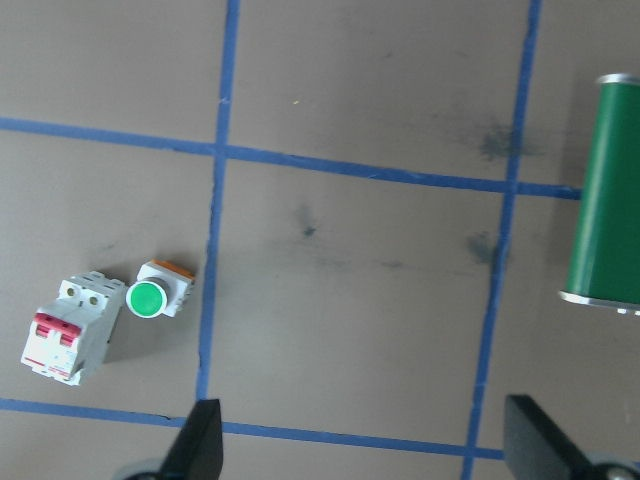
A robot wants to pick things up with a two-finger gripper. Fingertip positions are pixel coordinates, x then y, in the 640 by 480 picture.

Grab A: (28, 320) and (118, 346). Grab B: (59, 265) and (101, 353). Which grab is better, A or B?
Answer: A

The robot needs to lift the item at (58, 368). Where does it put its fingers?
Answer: [[24, 308], [125, 350]]

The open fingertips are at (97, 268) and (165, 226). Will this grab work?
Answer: No

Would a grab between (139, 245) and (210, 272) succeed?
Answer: No

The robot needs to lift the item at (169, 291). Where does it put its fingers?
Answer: [[128, 274], [199, 301]]

